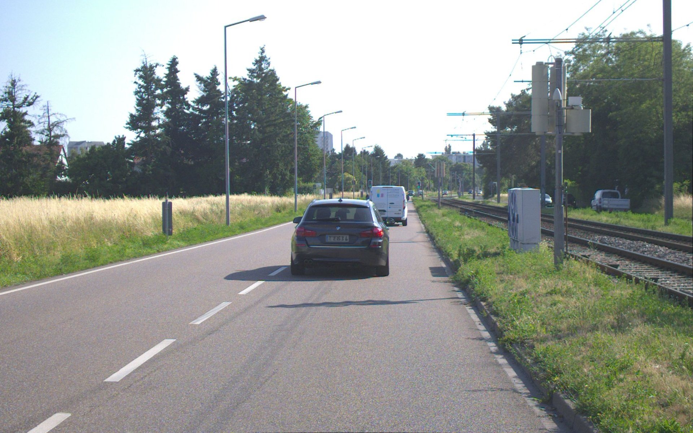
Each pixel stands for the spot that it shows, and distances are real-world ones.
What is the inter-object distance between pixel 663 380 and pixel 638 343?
218 centimetres

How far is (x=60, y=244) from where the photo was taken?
91.1ft

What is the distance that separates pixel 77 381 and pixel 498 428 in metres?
3.77

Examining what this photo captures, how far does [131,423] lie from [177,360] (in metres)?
3.31

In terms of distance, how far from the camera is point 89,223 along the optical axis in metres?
31.5

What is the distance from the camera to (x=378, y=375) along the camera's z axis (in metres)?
10.8

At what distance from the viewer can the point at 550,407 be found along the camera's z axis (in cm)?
915

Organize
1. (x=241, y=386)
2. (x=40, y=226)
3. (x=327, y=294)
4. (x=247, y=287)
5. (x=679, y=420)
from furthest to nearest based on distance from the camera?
(x=40, y=226) > (x=247, y=287) > (x=327, y=294) > (x=241, y=386) > (x=679, y=420)

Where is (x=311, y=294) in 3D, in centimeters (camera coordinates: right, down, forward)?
(-52, 129, 1949)

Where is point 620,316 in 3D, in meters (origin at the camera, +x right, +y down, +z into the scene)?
(2.81, 1.06, 12.59)

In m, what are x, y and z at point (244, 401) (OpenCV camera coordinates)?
(-0.76, 1.44, 9.46)

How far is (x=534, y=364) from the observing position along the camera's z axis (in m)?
9.88

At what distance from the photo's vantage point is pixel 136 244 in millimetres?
33732

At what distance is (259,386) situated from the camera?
33.0 feet

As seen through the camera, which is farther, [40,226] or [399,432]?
[40,226]

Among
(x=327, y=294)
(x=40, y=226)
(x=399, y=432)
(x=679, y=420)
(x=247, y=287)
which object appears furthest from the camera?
(x=40, y=226)

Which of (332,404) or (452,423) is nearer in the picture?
(452,423)

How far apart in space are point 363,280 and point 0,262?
7012 mm

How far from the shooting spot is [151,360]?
455 inches

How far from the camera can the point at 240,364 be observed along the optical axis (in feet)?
37.6

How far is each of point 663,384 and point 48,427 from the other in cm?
415

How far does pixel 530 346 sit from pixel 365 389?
2.51 meters

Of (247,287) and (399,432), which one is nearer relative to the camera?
(399,432)
